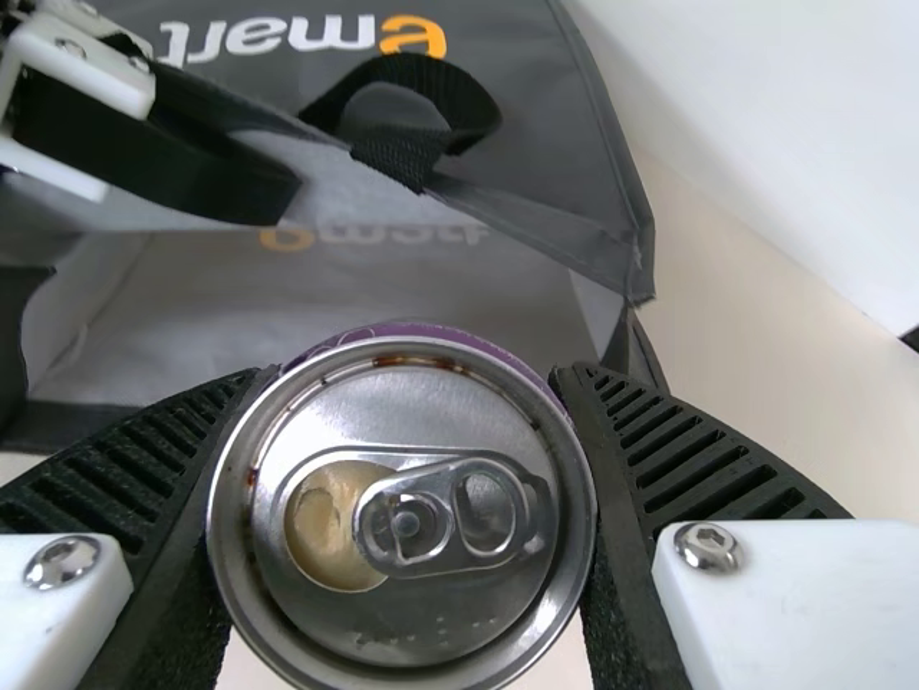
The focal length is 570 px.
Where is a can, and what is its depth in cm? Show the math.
Position in the image: (404, 506)
Edges: (208, 506), (595, 506)
Size in pixels = 595 - 208 = 387 px
Actual size ≈ 5.5 cm
Depth = focal length × actual size / size in pixels = 570 × 5.5 / 387 = 8.1 cm
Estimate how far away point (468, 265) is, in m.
0.384
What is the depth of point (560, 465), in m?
0.085
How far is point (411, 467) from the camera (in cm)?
8.3
